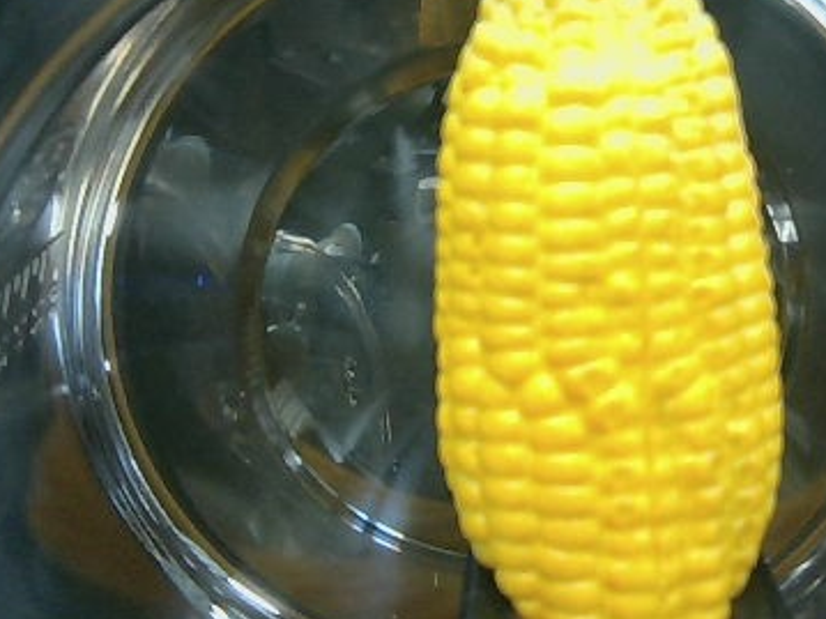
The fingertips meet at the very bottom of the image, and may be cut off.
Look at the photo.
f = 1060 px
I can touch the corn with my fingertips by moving 0.3 cm to the left, 5.1 cm up and 3.2 cm back.
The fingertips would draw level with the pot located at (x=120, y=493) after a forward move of 7.7 cm.
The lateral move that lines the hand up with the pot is 10.4 cm to the left.
